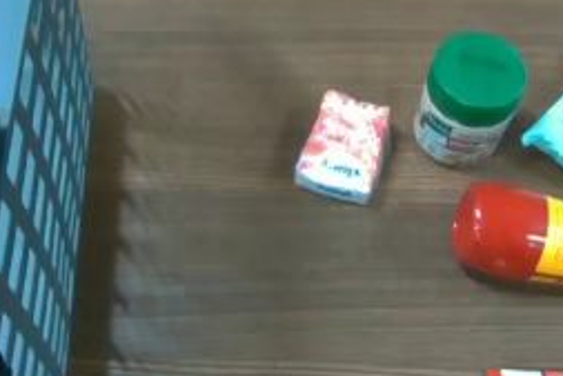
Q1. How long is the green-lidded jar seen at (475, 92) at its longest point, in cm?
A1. 9.8 cm

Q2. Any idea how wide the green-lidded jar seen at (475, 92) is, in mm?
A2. 62 mm

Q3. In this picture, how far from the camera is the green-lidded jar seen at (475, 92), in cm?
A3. 48.3 cm

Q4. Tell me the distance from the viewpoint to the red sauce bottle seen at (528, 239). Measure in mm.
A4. 457 mm

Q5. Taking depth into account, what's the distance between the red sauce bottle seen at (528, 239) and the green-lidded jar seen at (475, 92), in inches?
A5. 4.0 in

